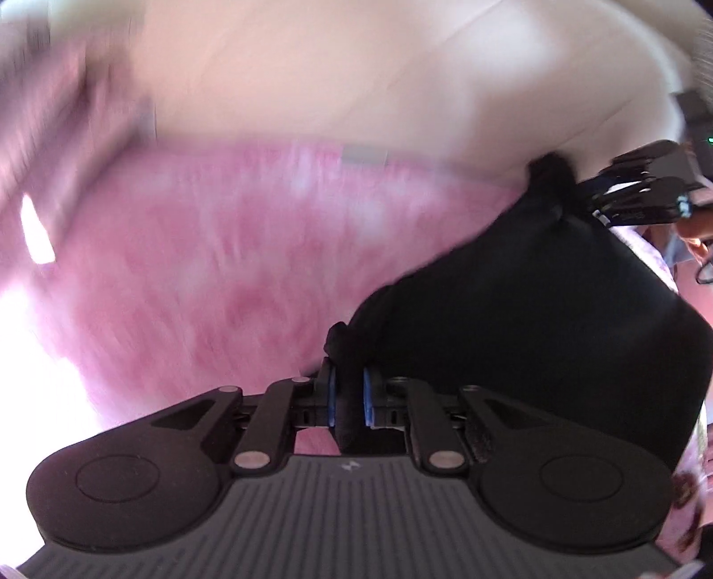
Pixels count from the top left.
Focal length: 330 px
Question: is the spot at (153, 125) behind the spot at (400, 238) depth-wise
Answer: Yes.

Question: Which one's further back, the spot at (122, 303) or the spot at (391, 145)?
Answer: It would be the spot at (391, 145).

Question: Depth to the spot at (465, 22), please.
Answer: Maybe 23.5 centimetres.

